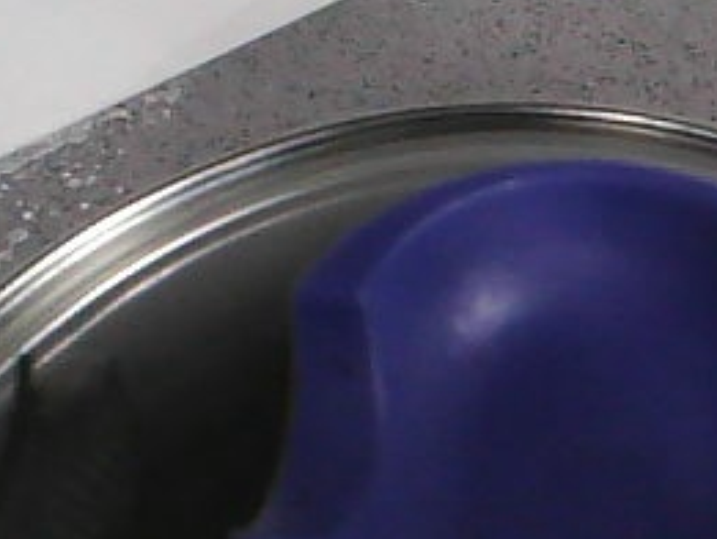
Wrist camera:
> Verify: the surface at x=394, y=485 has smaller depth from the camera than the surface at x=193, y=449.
Yes
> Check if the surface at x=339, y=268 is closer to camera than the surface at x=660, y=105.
Yes
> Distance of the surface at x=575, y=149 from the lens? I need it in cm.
19.5 centimeters
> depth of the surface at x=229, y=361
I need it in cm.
19.5 centimeters
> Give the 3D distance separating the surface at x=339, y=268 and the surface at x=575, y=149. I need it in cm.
7.8 centimeters
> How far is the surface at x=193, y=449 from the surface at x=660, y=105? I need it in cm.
26.4 centimeters
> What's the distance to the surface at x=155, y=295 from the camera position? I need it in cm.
19.2 centimeters
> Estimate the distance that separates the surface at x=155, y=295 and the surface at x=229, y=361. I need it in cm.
1.4 centimeters
